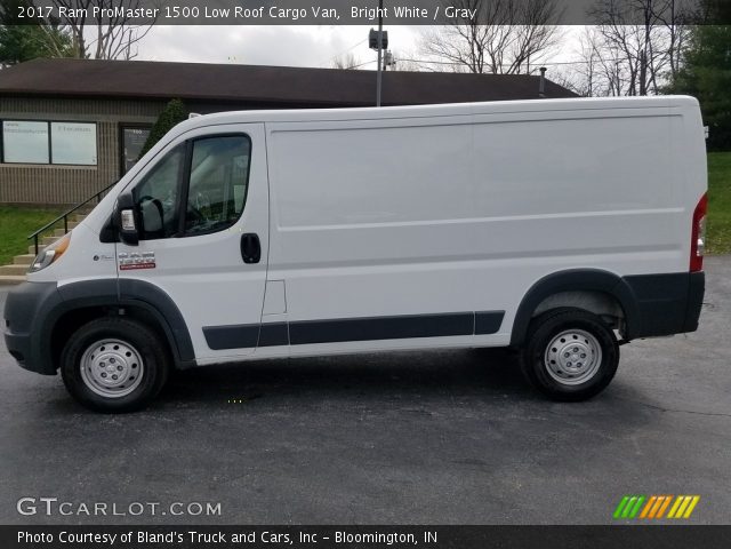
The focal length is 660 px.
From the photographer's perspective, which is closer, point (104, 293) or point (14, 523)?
point (14, 523)

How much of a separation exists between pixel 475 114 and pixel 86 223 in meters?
3.16

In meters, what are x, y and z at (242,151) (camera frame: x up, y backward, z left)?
(0.96, -5.20, 0.96)

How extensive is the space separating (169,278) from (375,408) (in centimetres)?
195

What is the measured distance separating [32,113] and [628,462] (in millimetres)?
19037

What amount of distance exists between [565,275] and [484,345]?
87 centimetres

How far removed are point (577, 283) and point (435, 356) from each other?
7.24ft

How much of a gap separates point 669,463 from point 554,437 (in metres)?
0.78

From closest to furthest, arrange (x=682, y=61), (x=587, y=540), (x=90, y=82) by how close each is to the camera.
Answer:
1. (x=587, y=540)
2. (x=90, y=82)
3. (x=682, y=61)

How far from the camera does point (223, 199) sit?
5168mm

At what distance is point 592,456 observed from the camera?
4.50 meters

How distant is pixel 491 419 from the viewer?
5219 millimetres

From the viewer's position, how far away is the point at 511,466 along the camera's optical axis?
4336 millimetres

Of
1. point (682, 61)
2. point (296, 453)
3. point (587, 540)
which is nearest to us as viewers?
point (587, 540)

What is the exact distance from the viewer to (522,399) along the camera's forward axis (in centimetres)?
570

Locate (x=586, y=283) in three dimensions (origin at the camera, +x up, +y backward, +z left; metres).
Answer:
(-0.07, -5.37, -1.79)

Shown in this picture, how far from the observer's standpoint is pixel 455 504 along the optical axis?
3812 mm

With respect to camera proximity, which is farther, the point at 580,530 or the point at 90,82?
the point at 90,82

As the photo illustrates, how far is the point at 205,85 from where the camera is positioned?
19.8 meters

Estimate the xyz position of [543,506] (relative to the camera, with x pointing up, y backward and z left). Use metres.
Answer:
(-1.33, -3.80, -1.02)

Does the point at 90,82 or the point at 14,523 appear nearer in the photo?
the point at 14,523

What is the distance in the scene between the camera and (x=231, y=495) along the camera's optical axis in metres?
3.92

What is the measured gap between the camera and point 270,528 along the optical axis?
3.56 m
